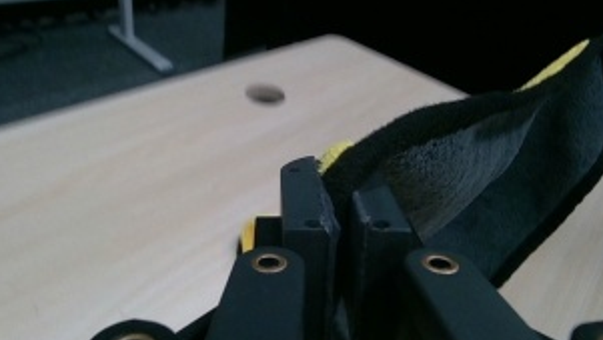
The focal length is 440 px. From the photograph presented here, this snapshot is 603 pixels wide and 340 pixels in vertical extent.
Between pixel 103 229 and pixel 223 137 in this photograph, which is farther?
pixel 223 137

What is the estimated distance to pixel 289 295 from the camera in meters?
0.06

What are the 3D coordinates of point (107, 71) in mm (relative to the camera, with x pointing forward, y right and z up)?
(1921, -876, 446)

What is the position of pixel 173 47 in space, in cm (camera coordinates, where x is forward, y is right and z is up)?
(228.0, -68.3, 65.5)

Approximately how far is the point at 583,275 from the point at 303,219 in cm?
38.9

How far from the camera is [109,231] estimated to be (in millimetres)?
325

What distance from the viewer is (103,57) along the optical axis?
2.01 metres

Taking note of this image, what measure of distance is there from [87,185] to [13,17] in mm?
2245

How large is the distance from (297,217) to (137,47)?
2.25 metres

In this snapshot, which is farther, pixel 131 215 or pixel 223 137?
pixel 223 137

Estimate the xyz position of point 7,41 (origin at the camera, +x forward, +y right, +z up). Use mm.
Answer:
(1981, -1386, 608)

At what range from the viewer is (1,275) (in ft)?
0.92

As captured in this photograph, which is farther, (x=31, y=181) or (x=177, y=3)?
(x=177, y=3)

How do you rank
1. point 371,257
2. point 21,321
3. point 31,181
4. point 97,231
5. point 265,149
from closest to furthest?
point 371,257
point 21,321
point 97,231
point 31,181
point 265,149

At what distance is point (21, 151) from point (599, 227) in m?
0.55

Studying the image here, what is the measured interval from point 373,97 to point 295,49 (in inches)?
6.24

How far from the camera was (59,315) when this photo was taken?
26.7 centimetres

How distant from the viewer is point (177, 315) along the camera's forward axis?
11.05 inches

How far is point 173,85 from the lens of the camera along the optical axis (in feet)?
1.69

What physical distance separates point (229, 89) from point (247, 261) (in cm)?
47.5

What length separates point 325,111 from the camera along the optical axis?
20.63 inches

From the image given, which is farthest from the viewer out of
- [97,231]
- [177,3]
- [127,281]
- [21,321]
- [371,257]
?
[177,3]

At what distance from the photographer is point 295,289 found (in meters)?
0.07
